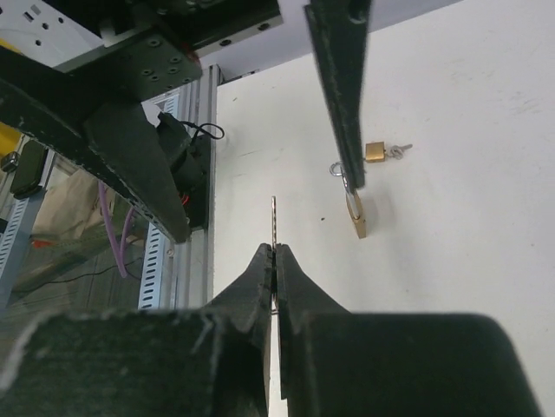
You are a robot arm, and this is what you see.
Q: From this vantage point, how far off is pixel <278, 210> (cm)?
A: 51 centimetres
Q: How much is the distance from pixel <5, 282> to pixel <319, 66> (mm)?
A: 784 millimetres
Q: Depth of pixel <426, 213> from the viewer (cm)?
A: 43 centimetres
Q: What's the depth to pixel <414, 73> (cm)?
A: 55 centimetres
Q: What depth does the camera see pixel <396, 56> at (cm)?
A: 58 centimetres
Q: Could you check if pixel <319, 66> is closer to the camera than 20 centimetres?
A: Yes
